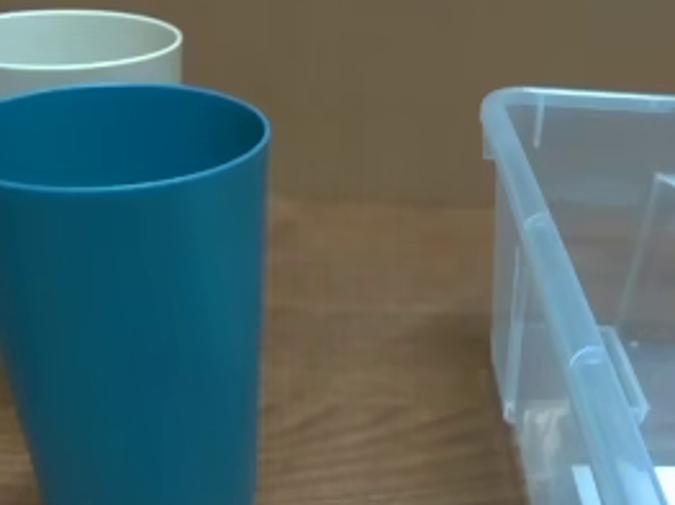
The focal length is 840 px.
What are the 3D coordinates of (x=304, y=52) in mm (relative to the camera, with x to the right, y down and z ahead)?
(-21, -136, 582)

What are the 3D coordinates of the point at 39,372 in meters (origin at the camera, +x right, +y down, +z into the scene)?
(-0.082, 0.034, 0.240)

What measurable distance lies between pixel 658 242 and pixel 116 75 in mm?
277

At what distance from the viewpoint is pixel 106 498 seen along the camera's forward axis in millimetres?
262

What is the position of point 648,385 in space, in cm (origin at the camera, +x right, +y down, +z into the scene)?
(16.1, 6.9, 41.4)

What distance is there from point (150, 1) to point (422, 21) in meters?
0.18

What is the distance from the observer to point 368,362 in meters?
0.44

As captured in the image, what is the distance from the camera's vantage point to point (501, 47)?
0.57 m

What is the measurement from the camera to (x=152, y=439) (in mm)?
250

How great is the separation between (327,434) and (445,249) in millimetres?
205

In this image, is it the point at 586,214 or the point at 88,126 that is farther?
the point at 586,214

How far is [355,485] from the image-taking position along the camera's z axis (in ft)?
1.15

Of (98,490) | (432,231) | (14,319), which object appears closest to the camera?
(14,319)

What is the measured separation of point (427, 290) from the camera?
1.654 ft

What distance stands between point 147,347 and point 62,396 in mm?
31

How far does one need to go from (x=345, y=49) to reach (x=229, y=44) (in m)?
0.08

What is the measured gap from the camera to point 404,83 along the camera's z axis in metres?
0.59

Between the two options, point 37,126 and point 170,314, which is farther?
point 37,126

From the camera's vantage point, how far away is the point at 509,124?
0.36 metres

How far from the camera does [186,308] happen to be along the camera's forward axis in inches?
9.12

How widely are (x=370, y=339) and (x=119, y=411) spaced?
22.6 cm

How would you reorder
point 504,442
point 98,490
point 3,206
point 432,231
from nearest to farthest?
1. point 3,206
2. point 98,490
3. point 504,442
4. point 432,231

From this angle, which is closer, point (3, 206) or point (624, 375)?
point (3, 206)
